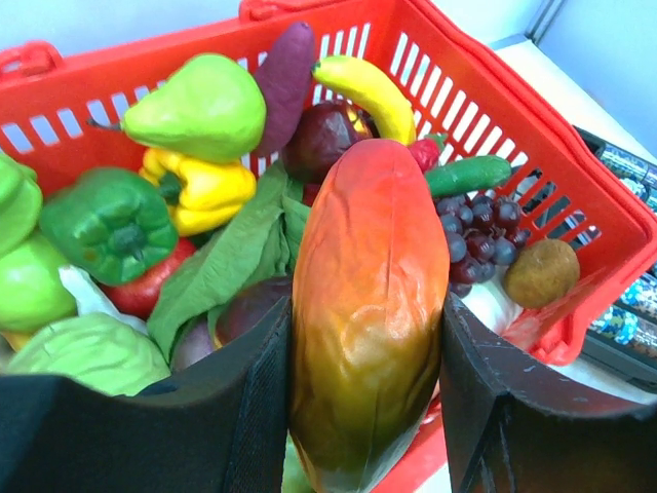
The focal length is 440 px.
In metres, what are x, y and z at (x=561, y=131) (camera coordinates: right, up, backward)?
(0.177, 0.087, -0.322)

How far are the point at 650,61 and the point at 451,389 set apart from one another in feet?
2.826

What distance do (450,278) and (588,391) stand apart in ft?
0.778

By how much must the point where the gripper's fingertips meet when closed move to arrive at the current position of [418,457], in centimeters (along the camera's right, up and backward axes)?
(2.8, -7.9, -5.5)

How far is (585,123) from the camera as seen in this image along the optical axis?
0.712 metres

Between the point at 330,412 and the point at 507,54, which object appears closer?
the point at 330,412

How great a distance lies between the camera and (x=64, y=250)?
0.281m

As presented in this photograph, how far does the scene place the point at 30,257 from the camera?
301 millimetres

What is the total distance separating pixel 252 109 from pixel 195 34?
0.072 m

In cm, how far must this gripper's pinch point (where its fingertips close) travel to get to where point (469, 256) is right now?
17.1

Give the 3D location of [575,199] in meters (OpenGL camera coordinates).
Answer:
(0.191, 0.036, -0.326)

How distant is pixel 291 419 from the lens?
0.407 feet

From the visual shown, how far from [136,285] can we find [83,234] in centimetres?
6.9

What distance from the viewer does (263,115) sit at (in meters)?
0.318

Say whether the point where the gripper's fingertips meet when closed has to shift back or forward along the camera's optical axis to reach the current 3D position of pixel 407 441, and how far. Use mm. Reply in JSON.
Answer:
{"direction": "back", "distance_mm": 24}

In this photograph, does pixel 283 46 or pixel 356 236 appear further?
pixel 283 46

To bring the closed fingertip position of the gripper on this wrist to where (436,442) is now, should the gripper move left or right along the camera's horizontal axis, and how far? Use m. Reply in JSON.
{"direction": "right", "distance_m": 0.038}

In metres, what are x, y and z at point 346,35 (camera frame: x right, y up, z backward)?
(0.017, 0.188, -0.393)

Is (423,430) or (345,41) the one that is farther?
(345,41)

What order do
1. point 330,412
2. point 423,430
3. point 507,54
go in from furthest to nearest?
point 507,54, point 423,430, point 330,412

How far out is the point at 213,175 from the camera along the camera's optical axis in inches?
13.44

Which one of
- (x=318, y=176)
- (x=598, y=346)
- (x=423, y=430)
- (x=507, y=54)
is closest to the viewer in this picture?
(x=423, y=430)

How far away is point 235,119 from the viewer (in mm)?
302

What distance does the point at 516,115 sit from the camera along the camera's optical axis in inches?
13.36

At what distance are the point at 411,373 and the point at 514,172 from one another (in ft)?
0.988

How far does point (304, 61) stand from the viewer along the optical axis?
0.328 meters

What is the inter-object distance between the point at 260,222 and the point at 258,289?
0.334ft
